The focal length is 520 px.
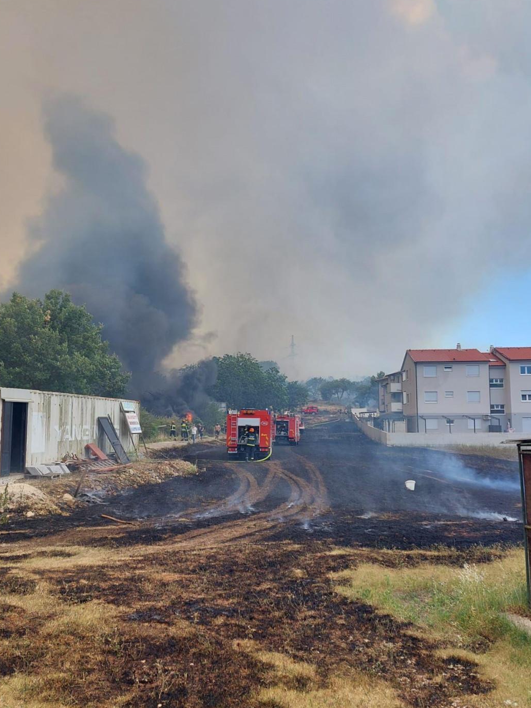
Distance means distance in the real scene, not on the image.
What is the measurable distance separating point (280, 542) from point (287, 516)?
11.8 feet

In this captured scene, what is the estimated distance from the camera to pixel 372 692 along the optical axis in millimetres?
5897

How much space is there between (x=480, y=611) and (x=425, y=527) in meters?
7.48

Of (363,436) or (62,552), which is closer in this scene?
(62,552)

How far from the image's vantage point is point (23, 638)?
698 centimetres

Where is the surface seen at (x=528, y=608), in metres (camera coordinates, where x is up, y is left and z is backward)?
(-4.06, -4.18, -8.14)

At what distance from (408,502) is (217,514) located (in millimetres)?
7540

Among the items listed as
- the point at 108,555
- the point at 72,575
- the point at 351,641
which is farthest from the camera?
the point at 108,555

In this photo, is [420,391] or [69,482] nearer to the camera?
[69,482]

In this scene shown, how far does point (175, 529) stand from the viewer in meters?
14.7

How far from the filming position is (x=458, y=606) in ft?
27.4

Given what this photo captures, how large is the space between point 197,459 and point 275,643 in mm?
26583

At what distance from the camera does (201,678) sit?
20.1ft

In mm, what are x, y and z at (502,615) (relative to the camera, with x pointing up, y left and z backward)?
(-4038, -3655, -7888)

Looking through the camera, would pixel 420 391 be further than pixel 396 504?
Yes

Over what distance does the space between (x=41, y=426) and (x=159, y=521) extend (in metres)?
9.19

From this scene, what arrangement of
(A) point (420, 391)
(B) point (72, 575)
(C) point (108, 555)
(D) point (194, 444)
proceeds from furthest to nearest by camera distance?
(A) point (420, 391)
(D) point (194, 444)
(C) point (108, 555)
(B) point (72, 575)

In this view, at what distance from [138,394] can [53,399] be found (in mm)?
42461

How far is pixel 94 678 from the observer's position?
6.03 meters

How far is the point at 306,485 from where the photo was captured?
23.5 metres

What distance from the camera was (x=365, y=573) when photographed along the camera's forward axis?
34.4 ft

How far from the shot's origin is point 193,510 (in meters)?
17.7

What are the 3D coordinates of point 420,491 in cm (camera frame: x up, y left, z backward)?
(-596, -668, -2209)
